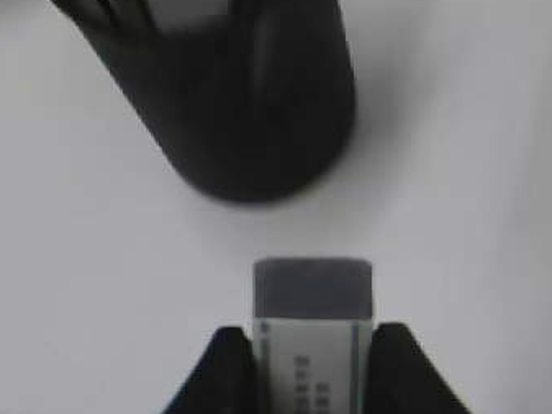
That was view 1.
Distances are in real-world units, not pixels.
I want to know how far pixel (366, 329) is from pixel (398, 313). Roughly 176 mm.
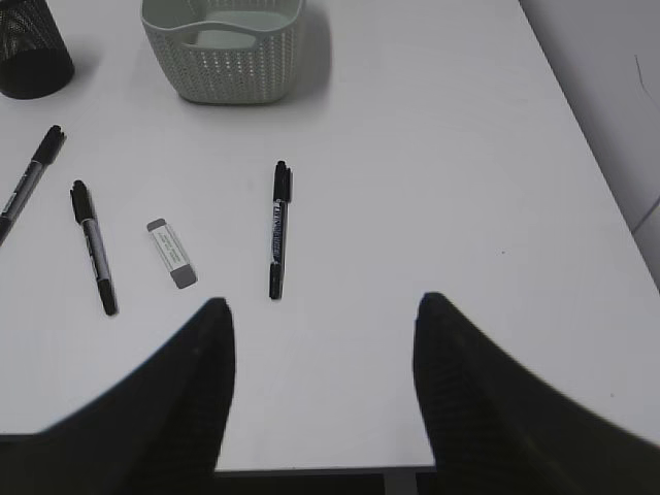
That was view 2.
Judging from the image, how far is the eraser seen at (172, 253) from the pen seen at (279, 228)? Roughly 85 mm in a straight line.
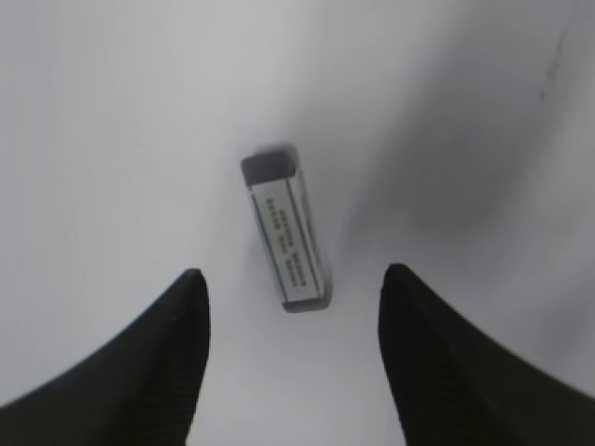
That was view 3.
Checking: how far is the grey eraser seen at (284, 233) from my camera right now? Roughly 146 mm from the viewpoint.
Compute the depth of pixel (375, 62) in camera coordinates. 132 mm or so.
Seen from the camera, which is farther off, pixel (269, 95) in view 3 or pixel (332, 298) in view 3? Pixel (332, 298) in view 3 lies farther out.
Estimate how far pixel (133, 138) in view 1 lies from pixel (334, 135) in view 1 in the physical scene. 87 mm or so.
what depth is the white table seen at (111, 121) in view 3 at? Roughly 145 mm.
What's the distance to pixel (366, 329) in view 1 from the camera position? 102 mm.
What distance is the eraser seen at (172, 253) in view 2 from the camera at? 388 mm from the camera.
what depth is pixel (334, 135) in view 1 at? I'd say 283 mm.
